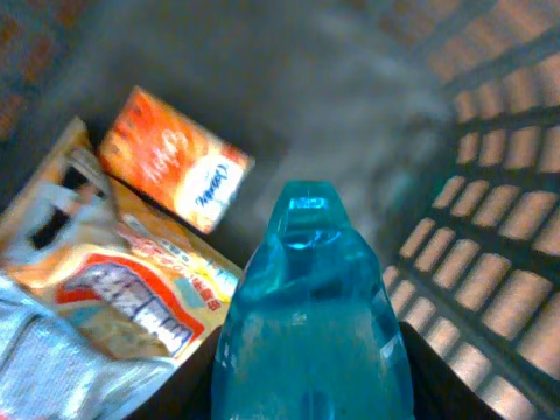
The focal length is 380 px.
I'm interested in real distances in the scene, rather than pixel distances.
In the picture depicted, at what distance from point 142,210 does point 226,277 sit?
0.061 meters

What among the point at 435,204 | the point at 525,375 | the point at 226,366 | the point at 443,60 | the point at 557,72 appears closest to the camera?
the point at 226,366

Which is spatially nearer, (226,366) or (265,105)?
(226,366)

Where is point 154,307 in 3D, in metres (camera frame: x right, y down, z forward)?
(-0.069, 0.054, 0.217)

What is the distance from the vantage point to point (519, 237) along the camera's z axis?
0.500 ft

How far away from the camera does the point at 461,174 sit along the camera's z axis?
21.9 centimetres

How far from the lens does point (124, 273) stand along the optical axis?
0.215m

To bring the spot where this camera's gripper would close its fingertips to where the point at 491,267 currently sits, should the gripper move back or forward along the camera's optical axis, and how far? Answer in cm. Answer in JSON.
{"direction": "forward", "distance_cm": 6.4}

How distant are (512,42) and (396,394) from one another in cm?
16.1

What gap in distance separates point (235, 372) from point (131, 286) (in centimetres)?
16.0

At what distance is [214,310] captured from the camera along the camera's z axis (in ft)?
0.731

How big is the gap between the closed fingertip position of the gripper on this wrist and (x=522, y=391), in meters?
0.078

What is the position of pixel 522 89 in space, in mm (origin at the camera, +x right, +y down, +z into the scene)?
(115, -57, 168)

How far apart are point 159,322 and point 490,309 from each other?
16.9cm

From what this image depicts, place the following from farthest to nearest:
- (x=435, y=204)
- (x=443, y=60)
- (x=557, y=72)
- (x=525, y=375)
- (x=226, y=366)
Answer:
1. (x=435, y=204)
2. (x=443, y=60)
3. (x=557, y=72)
4. (x=525, y=375)
5. (x=226, y=366)

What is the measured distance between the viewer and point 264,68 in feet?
0.781

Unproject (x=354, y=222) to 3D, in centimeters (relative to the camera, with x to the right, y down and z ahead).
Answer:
(5.0, 0.8, 25.2)

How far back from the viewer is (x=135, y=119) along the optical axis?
218mm

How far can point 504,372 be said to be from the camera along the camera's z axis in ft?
0.412

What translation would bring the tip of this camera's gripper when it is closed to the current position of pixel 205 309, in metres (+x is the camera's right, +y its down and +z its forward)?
(-0.050, 0.023, 0.127)

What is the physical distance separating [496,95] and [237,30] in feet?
0.506

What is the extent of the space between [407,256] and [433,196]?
44 millimetres

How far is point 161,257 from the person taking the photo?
21.7cm

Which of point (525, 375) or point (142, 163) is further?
point (142, 163)

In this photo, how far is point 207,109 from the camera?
0.243 metres

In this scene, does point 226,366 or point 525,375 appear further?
point 525,375

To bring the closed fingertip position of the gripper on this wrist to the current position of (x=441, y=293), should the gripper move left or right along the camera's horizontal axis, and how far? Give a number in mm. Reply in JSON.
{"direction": "right", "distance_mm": 71}
